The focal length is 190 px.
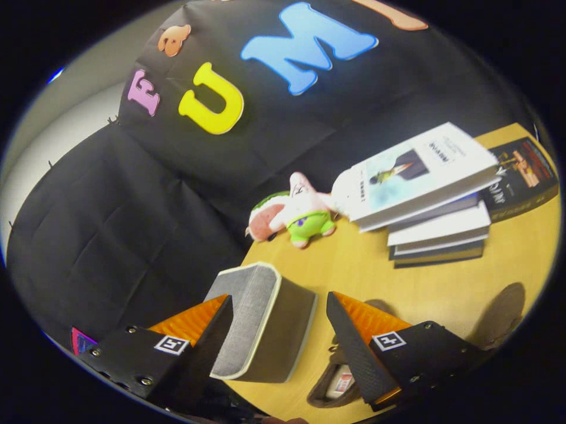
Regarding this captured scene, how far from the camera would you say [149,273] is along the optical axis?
23.30 inches

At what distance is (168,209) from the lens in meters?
0.73

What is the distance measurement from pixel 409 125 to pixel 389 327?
0.56 meters

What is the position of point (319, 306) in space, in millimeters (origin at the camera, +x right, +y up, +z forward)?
(70, -209, 318)

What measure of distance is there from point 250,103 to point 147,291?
87.4 cm

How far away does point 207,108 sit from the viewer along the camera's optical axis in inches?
19.41

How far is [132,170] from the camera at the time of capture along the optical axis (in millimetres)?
624

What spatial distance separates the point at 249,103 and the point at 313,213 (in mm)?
410

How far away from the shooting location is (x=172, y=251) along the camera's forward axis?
0.69m

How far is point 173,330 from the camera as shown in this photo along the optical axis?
0.237 feet

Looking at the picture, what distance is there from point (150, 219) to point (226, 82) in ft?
2.19

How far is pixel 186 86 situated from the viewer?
0.43 m

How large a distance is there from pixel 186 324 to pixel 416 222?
30.2 cm

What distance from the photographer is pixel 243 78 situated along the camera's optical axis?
397mm

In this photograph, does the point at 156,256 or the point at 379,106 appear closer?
the point at 379,106

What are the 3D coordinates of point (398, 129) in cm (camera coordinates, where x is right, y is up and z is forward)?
(32.8, 27.1, 41.2)

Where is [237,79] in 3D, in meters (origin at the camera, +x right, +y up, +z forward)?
(-0.129, 0.440, 0.400)

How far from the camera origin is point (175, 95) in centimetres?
45.5

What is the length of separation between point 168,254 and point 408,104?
3.417 ft

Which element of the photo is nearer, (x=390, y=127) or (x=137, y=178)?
(x=390, y=127)
